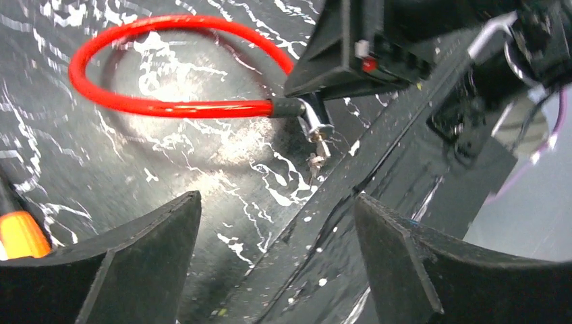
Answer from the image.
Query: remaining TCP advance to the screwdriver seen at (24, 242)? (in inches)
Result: Approximately 0.7 inches.
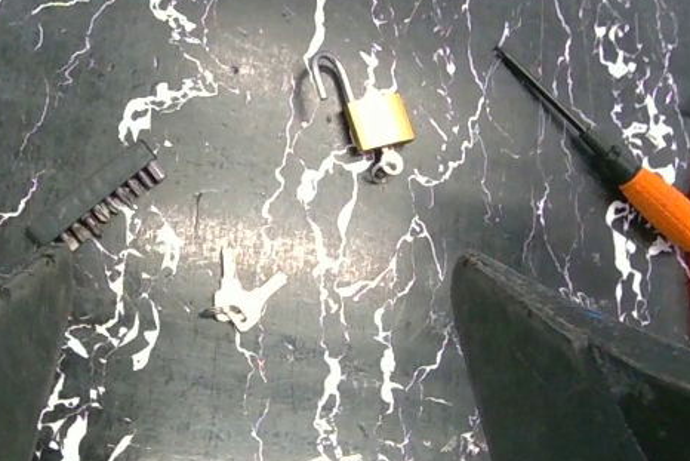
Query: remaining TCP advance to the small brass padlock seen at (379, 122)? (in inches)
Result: Approximately 7.7 inches.
